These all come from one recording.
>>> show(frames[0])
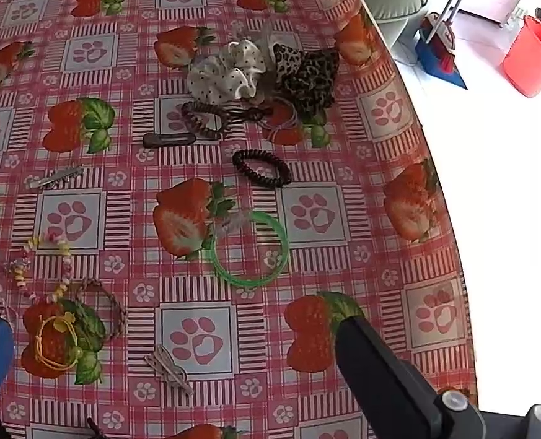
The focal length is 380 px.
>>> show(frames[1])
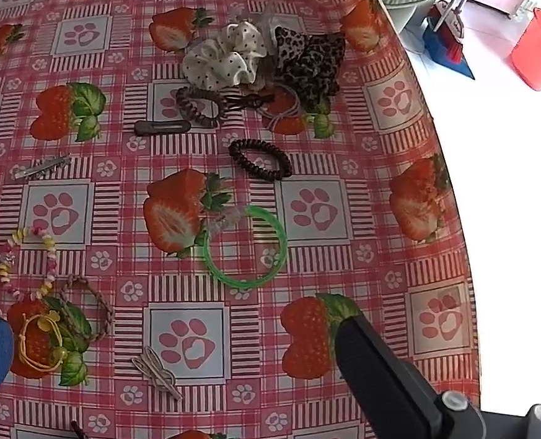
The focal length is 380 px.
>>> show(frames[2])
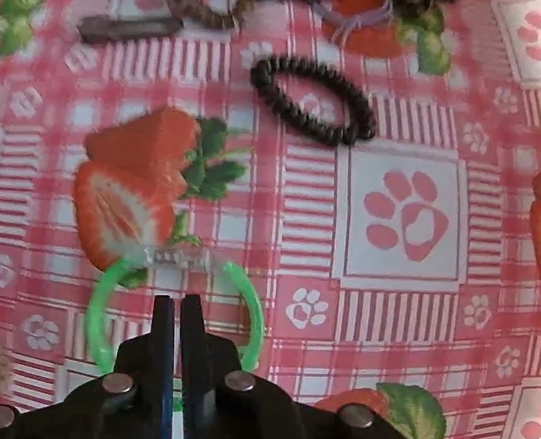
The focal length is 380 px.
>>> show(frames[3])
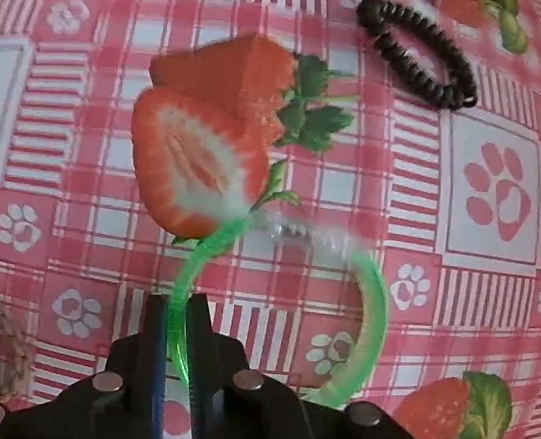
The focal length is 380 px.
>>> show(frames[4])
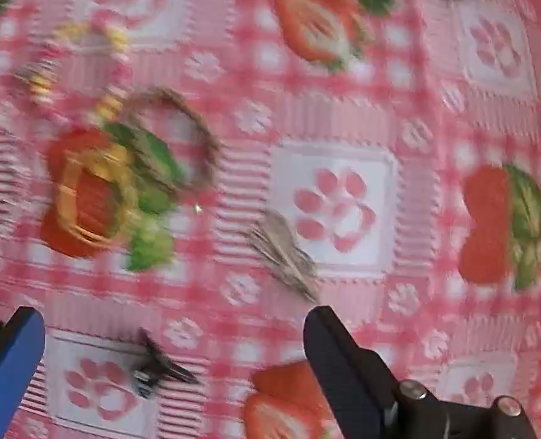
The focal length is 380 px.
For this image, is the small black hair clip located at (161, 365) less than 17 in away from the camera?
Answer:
yes
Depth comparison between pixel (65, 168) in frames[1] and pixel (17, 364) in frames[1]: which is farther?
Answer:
pixel (65, 168) in frames[1]
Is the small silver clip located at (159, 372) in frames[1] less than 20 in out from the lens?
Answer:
yes
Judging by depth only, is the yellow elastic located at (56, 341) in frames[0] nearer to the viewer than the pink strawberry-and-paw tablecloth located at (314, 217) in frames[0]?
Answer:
yes
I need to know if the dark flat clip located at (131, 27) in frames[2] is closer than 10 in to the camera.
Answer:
yes
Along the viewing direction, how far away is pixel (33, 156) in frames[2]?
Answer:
6.7 in
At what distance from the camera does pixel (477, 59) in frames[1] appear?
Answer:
57.3 in
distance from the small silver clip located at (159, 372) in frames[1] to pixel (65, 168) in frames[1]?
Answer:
8.7 in
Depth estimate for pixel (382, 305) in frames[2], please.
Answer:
7.0 in
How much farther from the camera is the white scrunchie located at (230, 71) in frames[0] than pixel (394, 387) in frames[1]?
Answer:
12.7 in
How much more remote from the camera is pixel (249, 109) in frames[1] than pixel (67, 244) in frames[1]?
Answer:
3.4 in
